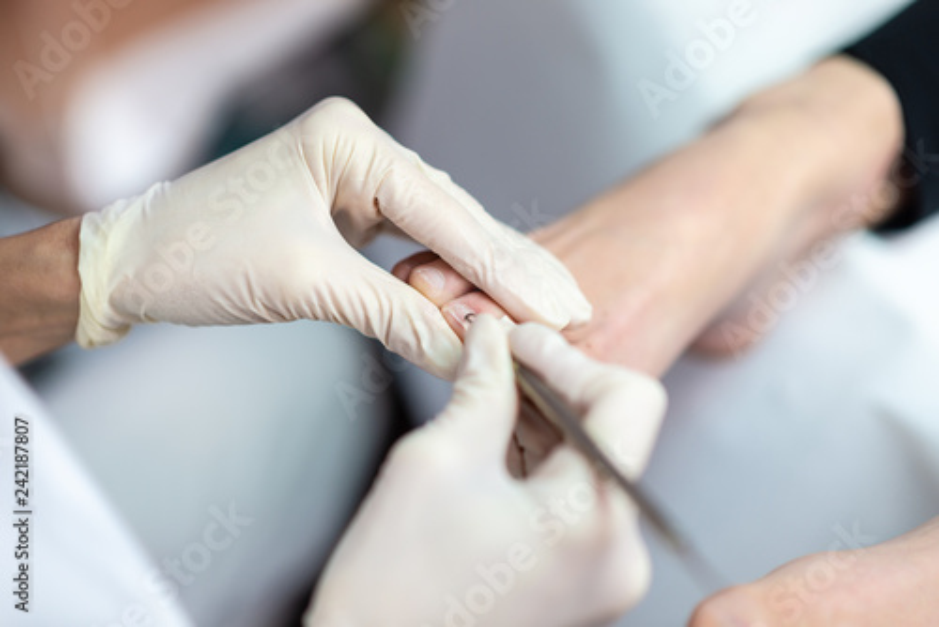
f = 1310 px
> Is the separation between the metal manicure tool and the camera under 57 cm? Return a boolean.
True
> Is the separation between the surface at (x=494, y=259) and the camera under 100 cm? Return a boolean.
True
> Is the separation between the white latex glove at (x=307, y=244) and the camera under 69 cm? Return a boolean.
True
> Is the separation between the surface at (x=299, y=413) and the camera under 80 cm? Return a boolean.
True
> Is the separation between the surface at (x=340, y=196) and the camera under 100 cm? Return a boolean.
True
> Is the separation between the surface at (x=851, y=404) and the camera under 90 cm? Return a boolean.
True
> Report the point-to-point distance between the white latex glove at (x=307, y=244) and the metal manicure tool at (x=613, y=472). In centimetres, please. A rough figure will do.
About 14 cm
